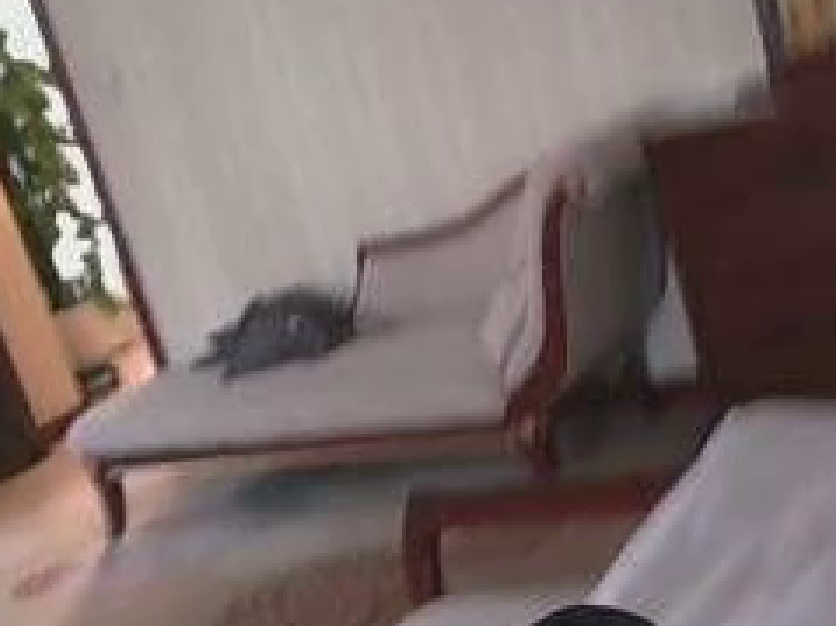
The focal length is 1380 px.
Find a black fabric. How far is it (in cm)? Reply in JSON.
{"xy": [295, 326], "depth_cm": 406.7}
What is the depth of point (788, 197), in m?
3.223
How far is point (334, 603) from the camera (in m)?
3.276
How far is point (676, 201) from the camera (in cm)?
333.5
